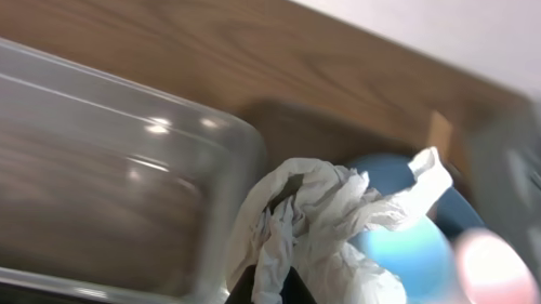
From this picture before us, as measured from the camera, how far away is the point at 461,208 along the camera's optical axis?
368mm

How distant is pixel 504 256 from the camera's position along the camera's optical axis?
0.300 meters

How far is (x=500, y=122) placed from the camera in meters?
0.450

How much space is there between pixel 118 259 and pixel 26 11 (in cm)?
26.4

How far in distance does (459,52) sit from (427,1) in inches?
4.44

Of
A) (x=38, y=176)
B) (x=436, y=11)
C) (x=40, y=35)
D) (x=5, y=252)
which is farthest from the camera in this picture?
(x=436, y=11)

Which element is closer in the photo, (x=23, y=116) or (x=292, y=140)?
(x=23, y=116)

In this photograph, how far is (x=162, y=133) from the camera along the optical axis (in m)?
0.282

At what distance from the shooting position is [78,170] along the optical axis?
11.38 inches

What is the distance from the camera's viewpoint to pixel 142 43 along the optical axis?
0.375 meters

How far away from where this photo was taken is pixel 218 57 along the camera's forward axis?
40.4 cm

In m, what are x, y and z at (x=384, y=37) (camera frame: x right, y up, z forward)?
(0.173, 0.174, 0.539)

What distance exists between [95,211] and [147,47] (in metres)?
0.187

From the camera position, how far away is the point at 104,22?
371 millimetres

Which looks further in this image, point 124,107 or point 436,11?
point 436,11

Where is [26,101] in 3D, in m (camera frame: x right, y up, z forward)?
(-0.186, 0.039, 0.265)

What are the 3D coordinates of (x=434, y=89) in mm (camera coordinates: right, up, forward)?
(244, 94, 527)

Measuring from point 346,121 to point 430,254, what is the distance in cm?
19.7

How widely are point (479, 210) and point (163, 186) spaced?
377 mm

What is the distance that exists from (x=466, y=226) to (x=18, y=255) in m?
0.406

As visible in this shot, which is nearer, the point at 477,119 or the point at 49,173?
the point at 49,173

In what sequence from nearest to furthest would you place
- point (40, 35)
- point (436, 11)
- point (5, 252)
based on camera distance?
point (5, 252)
point (40, 35)
point (436, 11)

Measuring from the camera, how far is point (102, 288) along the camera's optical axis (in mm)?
254
